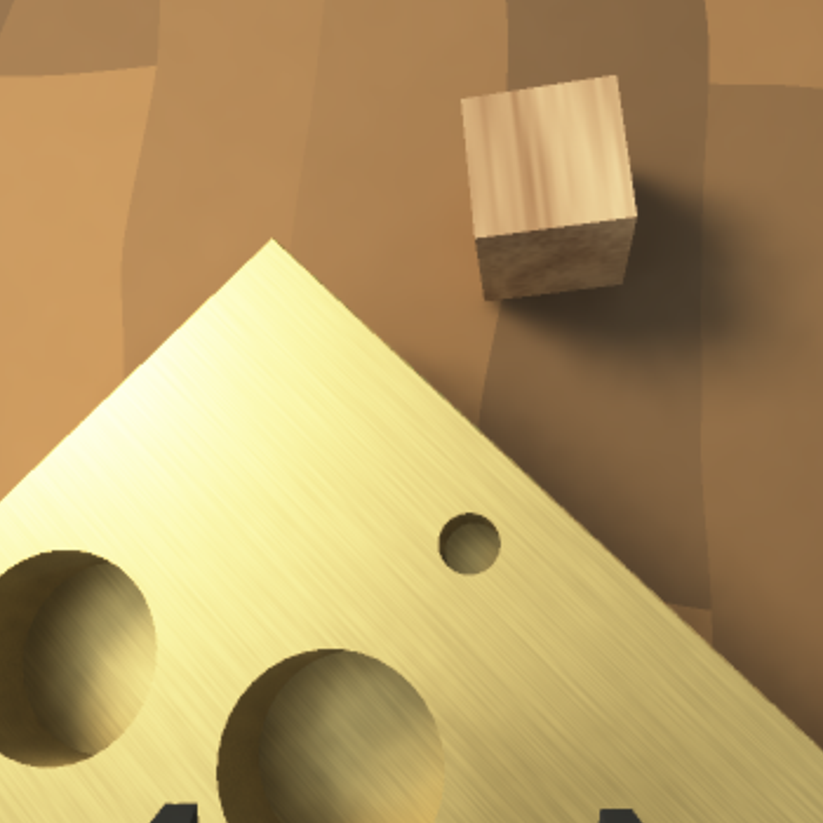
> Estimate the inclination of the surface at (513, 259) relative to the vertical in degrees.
0
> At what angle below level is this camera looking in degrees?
72
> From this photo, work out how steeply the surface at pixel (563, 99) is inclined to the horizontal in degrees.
0
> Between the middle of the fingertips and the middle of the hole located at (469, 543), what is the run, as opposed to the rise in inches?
2
